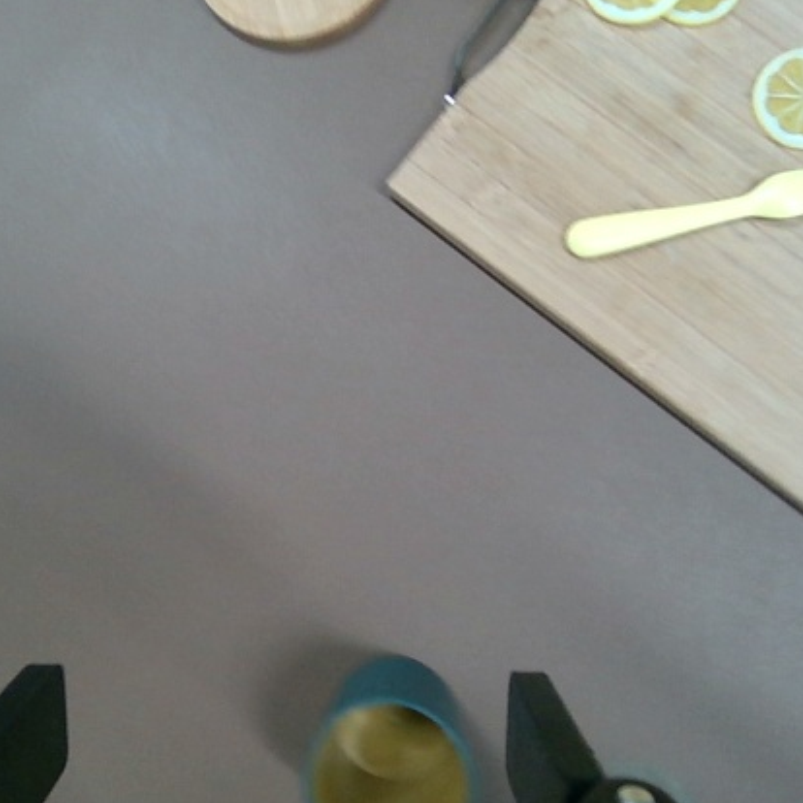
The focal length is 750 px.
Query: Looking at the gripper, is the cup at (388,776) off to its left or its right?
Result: Confirmed: right.
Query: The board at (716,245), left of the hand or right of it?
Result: The board at (716,245)? right.
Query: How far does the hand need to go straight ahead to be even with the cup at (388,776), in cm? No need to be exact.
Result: Looks like 26 centimetres.
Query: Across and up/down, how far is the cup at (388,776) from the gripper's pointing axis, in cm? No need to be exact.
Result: The alignment correction needed for the cup at (388,776) in gripper coordinates is 4 centimetres right and 16 centimetres down.
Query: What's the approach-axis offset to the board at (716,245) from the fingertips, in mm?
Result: The board at (716,245): 279 millimetres.
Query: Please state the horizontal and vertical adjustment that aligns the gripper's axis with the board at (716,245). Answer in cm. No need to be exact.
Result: The gripper should go 23 centimetres right and 14 centimetres up.
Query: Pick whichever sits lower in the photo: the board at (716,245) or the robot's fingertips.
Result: The robot's fingertips are lower in the photo.
